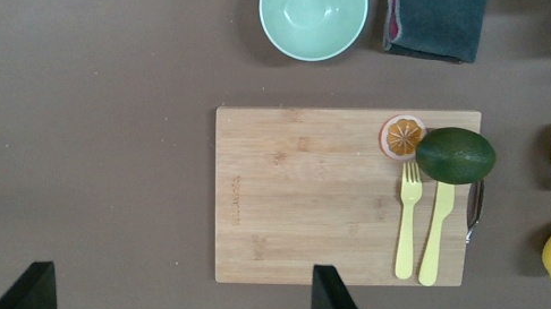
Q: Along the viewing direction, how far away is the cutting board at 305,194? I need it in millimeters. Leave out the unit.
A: 565
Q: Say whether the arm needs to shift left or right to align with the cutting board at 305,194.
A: right
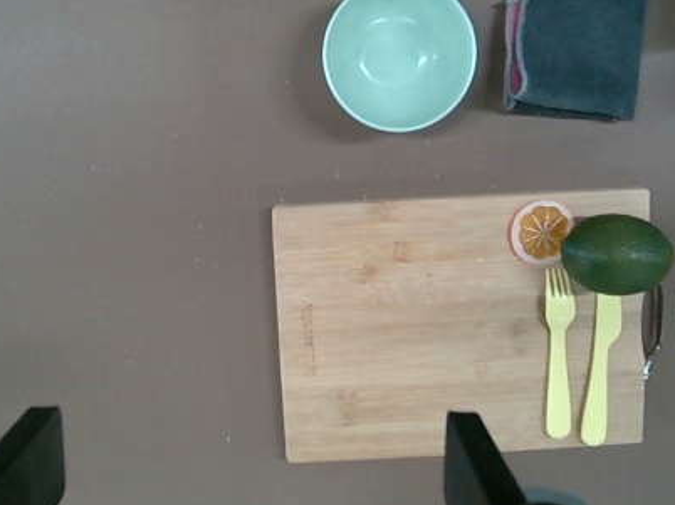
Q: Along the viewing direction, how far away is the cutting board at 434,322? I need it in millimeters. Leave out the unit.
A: 576
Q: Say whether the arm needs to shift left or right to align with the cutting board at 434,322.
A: right
